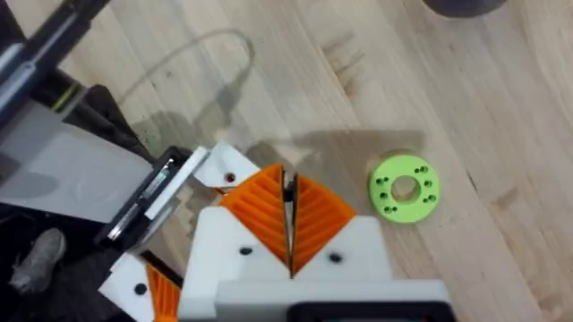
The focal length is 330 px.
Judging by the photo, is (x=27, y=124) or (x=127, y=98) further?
(x=127, y=98)

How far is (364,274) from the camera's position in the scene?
0.12m

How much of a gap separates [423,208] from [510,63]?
8.54 inches

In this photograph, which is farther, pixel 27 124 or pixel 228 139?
pixel 228 139

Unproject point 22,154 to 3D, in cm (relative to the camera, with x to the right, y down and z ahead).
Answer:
(-14.2, -0.1, 17.4)

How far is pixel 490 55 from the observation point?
1.379 ft

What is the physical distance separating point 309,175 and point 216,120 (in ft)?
0.49

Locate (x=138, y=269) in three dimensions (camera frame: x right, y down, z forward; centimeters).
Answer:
(-12.6, 9.4, 27.2)

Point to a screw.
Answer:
(288,190)

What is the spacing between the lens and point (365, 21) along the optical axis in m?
0.43

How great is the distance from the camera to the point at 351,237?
140 mm

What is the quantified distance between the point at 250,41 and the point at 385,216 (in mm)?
291

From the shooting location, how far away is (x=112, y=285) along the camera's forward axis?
10.60 inches

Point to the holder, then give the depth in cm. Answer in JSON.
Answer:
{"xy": [159, 183], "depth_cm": 25.8}

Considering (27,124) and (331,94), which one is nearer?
(27,124)

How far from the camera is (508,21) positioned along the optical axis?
0.42 metres

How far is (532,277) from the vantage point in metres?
0.43

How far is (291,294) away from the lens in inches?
3.90

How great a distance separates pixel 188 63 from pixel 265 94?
0.375 feet
